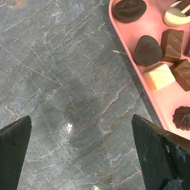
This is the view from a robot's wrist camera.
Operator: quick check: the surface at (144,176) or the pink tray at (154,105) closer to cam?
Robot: the surface at (144,176)
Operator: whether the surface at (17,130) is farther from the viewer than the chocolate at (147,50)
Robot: no
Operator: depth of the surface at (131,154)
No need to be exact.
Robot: 22 cm
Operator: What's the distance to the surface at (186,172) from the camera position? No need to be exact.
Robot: 7 cm
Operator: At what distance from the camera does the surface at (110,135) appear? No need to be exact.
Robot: 22 cm
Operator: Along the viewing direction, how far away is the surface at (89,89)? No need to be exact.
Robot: 22 cm
